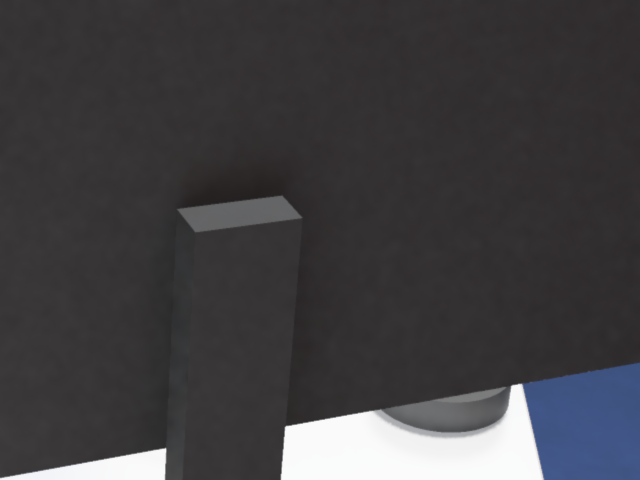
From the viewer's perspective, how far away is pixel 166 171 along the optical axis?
0.885 m

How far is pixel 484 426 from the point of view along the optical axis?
1261 mm

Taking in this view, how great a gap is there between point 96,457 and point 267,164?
175 millimetres

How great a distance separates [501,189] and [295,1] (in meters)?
0.170

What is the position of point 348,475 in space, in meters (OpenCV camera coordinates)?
(0.018, 0.151, 1.199)

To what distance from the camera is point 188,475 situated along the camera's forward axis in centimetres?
94.1

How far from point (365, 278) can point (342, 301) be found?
0.055 feet

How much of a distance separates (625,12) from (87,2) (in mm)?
289

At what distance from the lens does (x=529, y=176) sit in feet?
3.210

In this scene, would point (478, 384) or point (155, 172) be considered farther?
point (478, 384)

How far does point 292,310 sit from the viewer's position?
3.020 ft

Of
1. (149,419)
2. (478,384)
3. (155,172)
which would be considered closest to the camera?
(155,172)

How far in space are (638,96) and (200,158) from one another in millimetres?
247

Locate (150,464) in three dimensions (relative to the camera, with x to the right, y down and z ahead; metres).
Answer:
(-0.108, 0.144, 1.193)

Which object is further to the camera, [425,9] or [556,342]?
[556,342]

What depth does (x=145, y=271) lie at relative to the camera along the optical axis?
90.6cm

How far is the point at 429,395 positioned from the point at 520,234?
103 mm

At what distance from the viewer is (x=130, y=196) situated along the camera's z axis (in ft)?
2.898

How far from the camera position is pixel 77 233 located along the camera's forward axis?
2.889ft

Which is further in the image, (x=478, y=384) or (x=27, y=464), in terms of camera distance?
(x=478, y=384)

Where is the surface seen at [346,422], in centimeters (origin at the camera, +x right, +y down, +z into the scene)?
(1.8, 12.3, 125.4)

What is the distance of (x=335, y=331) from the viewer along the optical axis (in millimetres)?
972

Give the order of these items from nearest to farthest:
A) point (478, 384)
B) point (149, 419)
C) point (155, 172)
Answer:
point (155, 172)
point (149, 419)
point (478, 384)
